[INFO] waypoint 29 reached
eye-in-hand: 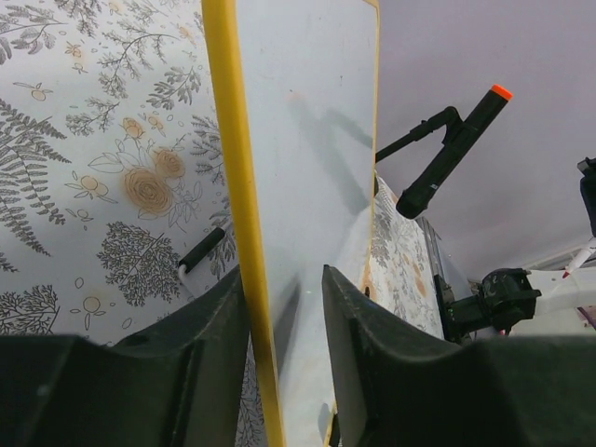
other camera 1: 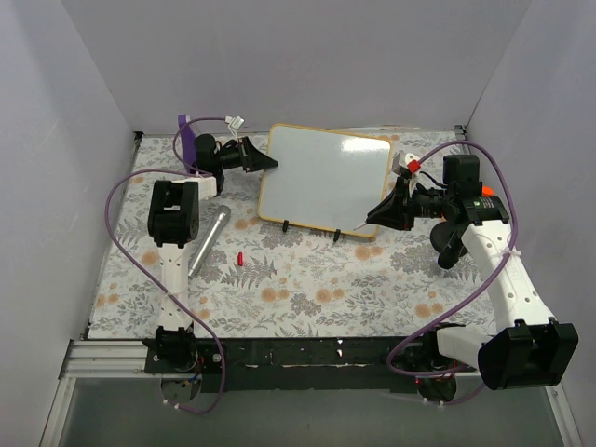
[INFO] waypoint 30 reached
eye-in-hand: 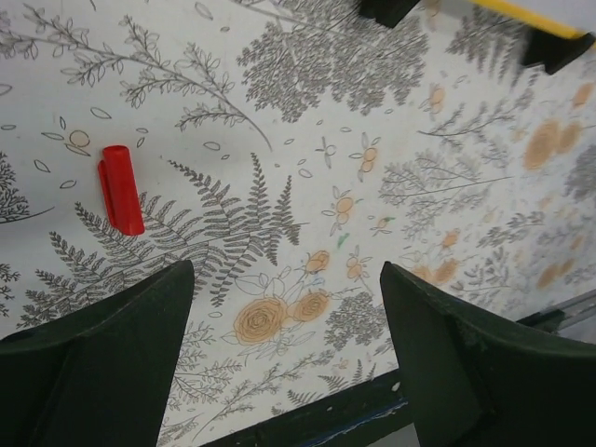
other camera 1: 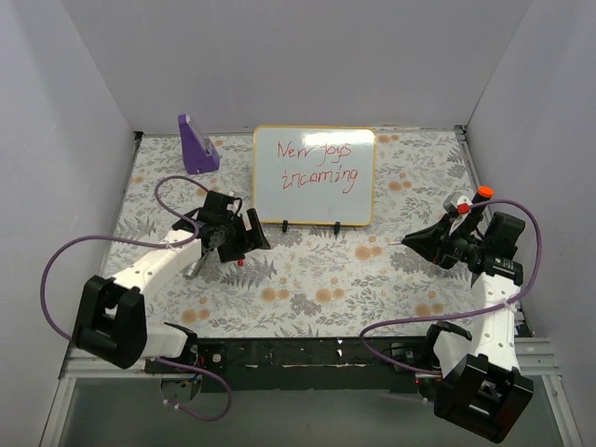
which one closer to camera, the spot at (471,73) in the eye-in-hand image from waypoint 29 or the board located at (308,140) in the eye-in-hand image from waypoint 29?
Going with the board located at (308,140) in the eye-in-hand image from waypoint 29.
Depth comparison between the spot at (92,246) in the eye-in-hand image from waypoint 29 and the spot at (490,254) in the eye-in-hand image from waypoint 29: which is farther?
Looks like the spot at (490,254) in the eye-in-hand image from waypoint 29.
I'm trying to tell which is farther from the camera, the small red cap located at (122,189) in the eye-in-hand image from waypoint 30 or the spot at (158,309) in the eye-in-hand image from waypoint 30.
The small red cap located at (122,189) in the eye-in-hand image from waypoint 30 sits farther back.
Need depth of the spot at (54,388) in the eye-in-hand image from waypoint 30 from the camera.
About 66 millimetres.
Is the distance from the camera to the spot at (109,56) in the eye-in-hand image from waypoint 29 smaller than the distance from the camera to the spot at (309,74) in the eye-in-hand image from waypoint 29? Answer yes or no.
No.
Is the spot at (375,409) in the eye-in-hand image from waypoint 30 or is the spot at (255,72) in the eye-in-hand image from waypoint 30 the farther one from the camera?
The farther one is the spot at (375,409) in the eye-in-hand image from waypoint 30.
